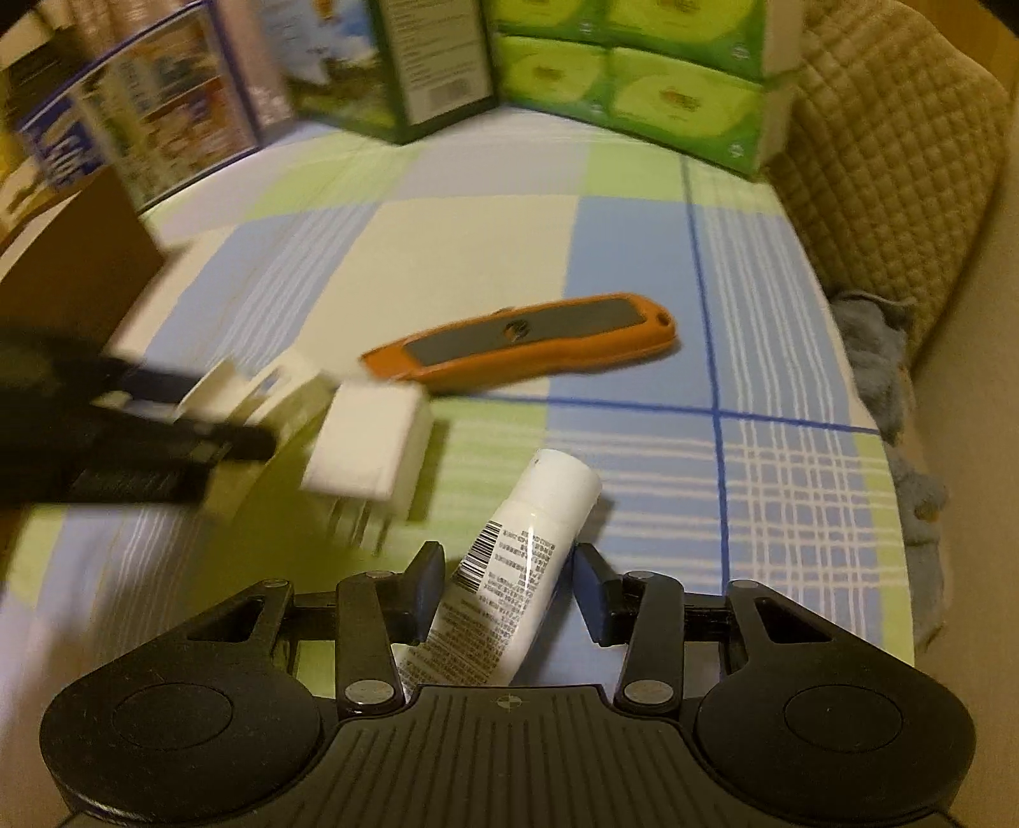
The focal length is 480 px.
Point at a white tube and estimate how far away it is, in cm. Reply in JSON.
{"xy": [509, 592], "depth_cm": 12.9}
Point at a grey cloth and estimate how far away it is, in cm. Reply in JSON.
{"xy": [892, 381], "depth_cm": 46.9}
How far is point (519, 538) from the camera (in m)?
0.14
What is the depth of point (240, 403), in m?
0.19
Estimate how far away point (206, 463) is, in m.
0.13
